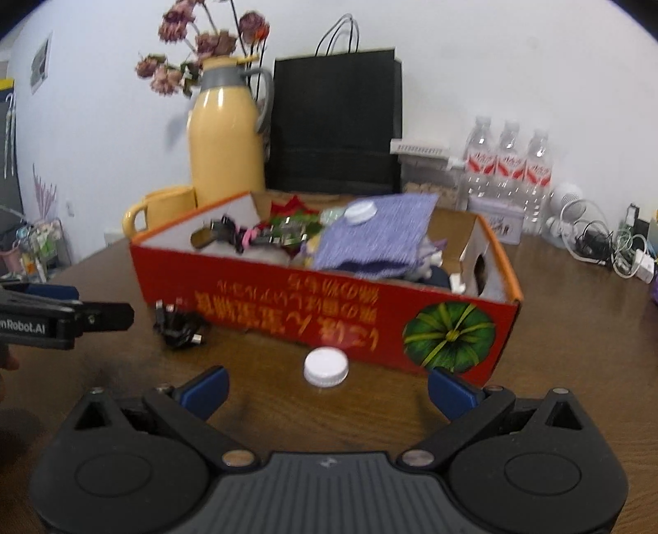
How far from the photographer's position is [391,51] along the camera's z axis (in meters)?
0.39

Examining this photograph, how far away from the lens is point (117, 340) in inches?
9.06

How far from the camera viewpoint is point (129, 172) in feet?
2.87

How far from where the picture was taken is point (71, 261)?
1.34m

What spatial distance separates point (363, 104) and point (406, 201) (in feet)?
1.04

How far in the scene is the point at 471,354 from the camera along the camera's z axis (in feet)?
0.59

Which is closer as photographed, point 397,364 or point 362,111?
point 397,364

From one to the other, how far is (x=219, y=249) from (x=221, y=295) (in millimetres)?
86

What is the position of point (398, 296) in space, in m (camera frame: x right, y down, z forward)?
(0.041, 0.000, 0.178)

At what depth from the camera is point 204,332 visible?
0.24m

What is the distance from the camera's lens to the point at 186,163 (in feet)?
2.56

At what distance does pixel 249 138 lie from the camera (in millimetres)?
461

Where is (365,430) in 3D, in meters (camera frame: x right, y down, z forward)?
(0.021, 0.079, 0.168)

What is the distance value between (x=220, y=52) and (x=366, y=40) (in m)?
0.31

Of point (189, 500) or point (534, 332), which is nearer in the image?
point (189, 500)

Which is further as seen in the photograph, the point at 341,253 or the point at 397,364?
the point at 341,253

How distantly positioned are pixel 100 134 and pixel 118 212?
357 millimetres
